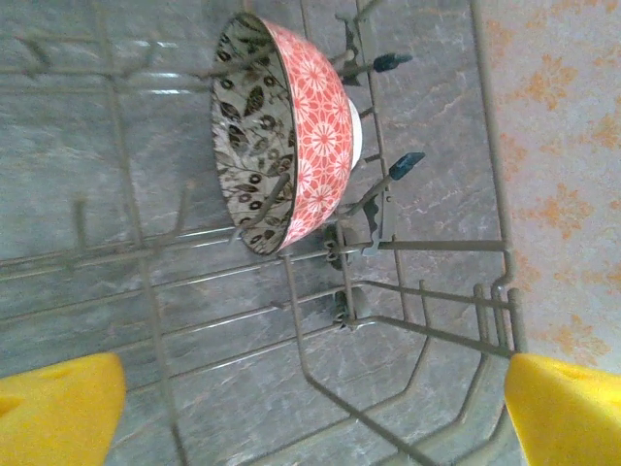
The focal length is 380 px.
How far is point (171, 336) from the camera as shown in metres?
0.25

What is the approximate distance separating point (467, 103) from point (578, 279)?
22.2 cm

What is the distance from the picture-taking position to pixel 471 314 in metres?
0.38

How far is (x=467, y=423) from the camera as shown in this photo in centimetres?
37.2

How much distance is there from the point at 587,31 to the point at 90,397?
1.616ft

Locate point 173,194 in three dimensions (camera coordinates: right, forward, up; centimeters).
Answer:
(-9.7, 25.9, 2.4)

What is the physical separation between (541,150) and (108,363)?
1.540ft

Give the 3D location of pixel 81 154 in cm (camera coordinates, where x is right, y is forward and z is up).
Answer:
(-14.6, 23.5, 4.7)

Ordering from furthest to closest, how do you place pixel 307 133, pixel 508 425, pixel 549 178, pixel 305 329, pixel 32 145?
1. pixel 549 178
2. pixel 305 329
3. pixel 32 145
4. pixel 508 425
5. pixel 307 133

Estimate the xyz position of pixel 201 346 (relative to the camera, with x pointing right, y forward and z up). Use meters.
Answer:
(-0.079, 0.262, -0.081)

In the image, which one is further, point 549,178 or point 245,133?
point 549,178

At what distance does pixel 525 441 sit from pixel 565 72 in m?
0.43

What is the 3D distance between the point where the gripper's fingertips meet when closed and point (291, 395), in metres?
0.22

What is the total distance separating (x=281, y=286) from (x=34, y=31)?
227 millimetres

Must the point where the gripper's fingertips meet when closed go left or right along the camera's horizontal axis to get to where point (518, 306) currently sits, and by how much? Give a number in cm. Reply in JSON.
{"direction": "right", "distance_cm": 9.5}

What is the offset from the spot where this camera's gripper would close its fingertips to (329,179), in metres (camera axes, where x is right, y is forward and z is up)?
(0.006, 0.070, 0.057)

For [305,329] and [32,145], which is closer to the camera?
[32,145]

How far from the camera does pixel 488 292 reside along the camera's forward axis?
395 mm

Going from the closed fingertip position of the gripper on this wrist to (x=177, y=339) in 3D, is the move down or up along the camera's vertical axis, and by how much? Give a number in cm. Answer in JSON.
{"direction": "down", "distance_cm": 3.9}

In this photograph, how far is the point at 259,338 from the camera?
0.28 metres

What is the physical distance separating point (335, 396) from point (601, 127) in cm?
36.2

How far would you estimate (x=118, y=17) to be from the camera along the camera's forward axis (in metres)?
0.25

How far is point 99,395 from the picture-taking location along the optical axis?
0.275ft

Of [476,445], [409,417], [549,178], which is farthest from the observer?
[549,178]

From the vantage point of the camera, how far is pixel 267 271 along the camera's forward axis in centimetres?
28.7

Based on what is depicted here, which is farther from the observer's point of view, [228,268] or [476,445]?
[476,445]

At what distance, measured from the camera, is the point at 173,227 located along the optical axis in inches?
10.18
